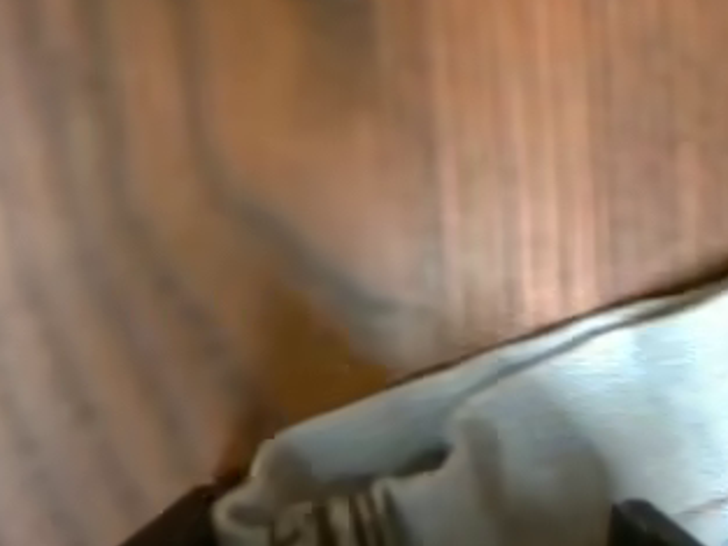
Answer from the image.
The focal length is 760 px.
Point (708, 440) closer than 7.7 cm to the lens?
No
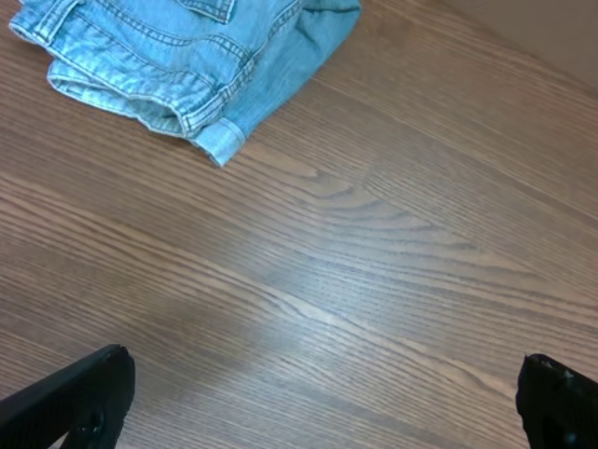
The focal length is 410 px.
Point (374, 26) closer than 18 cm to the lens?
No
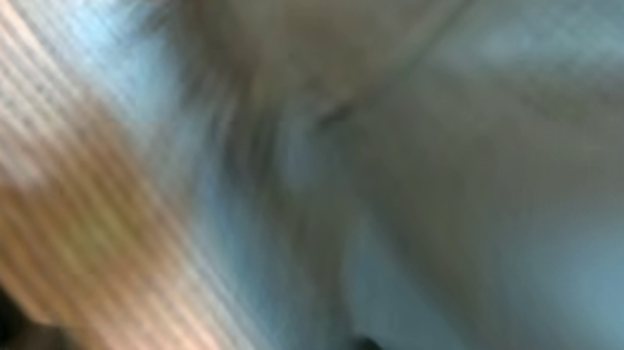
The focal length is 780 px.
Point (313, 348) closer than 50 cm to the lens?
Yes
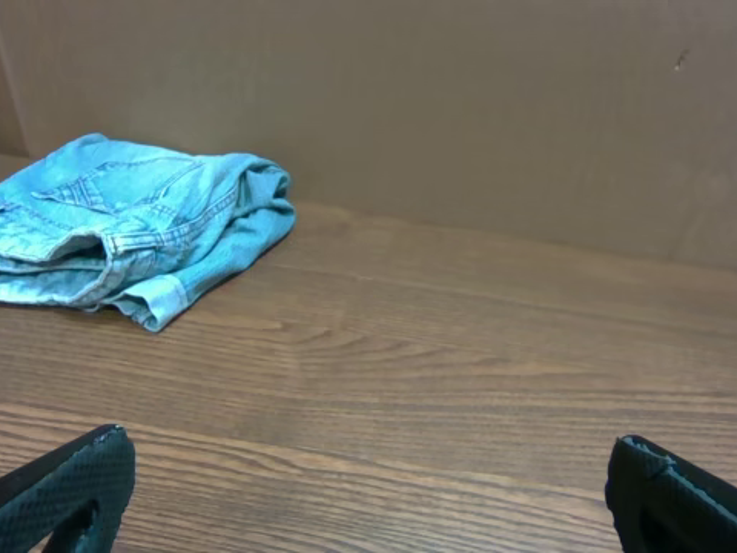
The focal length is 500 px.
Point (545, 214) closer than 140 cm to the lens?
Yes
